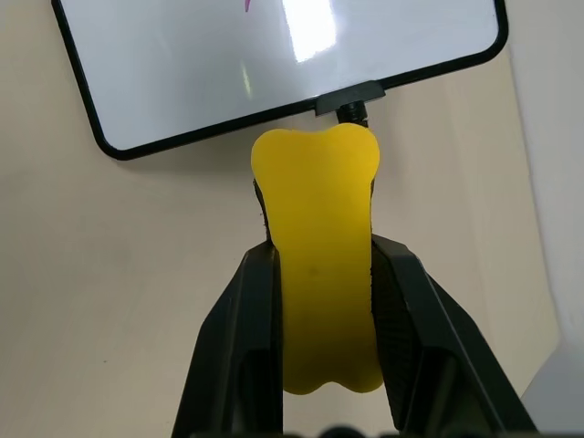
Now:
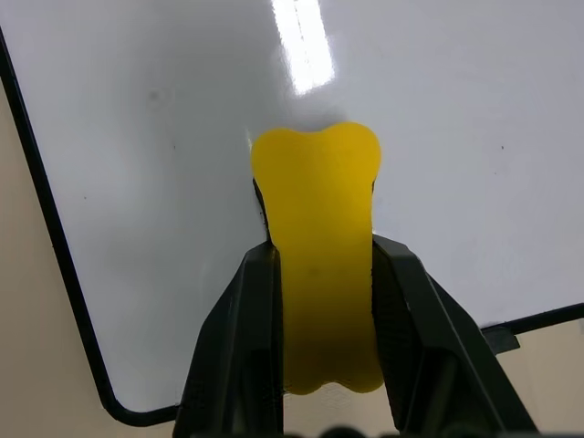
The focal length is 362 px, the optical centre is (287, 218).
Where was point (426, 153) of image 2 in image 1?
out of view
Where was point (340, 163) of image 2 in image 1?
moved
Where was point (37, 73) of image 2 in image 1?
out of view
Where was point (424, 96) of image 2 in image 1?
out of view
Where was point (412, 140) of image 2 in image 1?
out of view
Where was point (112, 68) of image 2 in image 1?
out of view
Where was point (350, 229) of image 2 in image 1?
moved
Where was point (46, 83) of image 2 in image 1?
out of view
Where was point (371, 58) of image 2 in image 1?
out of view
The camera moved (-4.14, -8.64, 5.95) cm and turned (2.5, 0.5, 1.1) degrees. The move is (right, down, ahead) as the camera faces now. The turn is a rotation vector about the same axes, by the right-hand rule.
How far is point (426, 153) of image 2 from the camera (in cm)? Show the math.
In image 1: out of view, so can't triangulate
Depth by eye ≈ 11.4 cm
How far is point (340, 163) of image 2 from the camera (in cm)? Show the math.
In image 1: it moved, so can't triangulate
Depth by eye ≈ 8.8 cm
